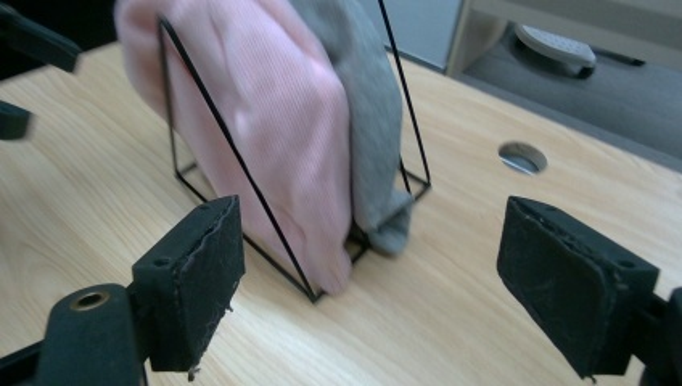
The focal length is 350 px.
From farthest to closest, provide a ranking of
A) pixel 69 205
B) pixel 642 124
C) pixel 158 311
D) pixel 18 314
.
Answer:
pixel 642 124 > pixel 69 205 > pixel 18 314 > pixel 158 311

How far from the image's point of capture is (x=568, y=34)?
3.733 ft

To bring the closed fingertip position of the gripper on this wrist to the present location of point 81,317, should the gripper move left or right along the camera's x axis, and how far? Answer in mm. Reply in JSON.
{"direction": "left", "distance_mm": 50}

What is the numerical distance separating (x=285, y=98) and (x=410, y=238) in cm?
17.8

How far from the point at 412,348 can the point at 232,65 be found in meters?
0.21

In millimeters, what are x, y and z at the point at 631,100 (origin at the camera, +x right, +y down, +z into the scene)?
(1217, -386, 1451)

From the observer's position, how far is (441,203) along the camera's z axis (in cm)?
32.6

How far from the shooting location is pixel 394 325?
0.25 m

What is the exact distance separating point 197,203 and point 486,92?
4.744ft

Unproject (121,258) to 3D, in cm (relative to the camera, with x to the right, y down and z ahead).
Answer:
(-17.8, 5.3, 28.3)

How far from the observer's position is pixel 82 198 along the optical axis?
32.3 centimetres

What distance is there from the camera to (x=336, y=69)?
0.20 metres

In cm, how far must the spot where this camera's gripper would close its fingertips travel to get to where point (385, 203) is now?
11.6

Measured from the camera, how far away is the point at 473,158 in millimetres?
366

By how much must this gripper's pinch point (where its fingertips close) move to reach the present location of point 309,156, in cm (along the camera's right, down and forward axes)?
(-2.5, -2.6, 7.8)

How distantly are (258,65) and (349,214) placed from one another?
107mm

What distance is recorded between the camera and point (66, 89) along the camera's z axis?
43.6 centimetres

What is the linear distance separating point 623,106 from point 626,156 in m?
1.38

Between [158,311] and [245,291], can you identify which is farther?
[245,291]

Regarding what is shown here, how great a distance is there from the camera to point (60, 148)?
0.37m

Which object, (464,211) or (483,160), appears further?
(483,160)

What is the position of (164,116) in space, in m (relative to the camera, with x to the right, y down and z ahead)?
(-0.119, -0.052, 0.236)

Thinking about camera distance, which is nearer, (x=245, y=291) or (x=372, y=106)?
(x=372, y=106)

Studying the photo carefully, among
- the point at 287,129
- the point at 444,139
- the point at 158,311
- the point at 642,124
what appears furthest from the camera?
the point at 642,124

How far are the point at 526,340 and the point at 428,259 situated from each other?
88 mm

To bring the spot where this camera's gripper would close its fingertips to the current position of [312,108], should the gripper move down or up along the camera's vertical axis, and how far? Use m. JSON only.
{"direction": "up", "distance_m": 0.049}

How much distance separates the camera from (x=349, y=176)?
0.22 metres
